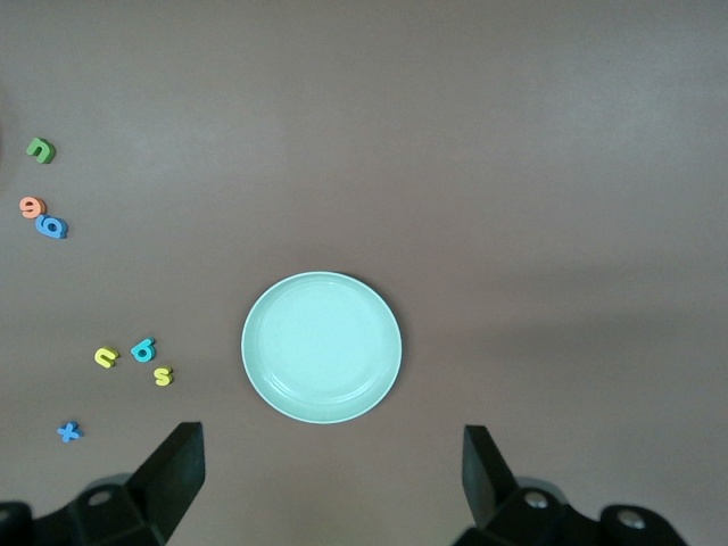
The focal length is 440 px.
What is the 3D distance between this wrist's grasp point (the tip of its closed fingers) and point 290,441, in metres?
0.48

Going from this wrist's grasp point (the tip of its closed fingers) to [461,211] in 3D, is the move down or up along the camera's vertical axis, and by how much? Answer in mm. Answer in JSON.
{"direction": "up", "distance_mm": 137}

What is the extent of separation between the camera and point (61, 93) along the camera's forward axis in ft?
1.70

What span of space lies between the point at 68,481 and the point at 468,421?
570 mm

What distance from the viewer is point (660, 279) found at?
0.54 metres

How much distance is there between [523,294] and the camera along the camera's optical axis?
0.55 m

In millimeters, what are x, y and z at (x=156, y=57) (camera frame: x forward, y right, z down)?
(508, -245, -254)

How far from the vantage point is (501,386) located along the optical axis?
1.884 ft

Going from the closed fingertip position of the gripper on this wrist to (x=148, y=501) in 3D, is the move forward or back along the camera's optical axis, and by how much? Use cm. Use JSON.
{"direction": "back", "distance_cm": 5.0}

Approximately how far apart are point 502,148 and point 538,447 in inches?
15.56

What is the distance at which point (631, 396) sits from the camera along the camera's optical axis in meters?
0.57

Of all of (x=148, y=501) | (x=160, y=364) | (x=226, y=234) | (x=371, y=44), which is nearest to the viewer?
(x=148, y=501)

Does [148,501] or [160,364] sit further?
[160,364]

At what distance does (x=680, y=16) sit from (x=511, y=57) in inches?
7.44

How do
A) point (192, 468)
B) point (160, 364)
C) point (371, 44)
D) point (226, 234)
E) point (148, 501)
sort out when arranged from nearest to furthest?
point (148, 501)
point (192, 468)
point (371, 44)
point (226, 234)
point (160, 364)

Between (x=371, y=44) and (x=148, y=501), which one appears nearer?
(x=148, y=501)

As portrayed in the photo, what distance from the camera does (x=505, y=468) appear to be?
0.12 meters

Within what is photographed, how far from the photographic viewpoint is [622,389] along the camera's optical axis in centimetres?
57.0

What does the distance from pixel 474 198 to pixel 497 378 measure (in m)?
0.23

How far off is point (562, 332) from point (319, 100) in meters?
0.41

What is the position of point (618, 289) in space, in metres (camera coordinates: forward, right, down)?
(0.546, 0.314, 0.018)

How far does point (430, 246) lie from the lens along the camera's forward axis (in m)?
0.54

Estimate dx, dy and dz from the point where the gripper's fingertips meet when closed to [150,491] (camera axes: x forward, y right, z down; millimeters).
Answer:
(-51, -45, -3)

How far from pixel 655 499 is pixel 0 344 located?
91.2cm

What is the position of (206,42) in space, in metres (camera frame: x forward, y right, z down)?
(0.504, -0.185, -0.268)

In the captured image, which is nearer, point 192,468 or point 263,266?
point 192,468

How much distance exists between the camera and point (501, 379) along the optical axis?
0.57 m
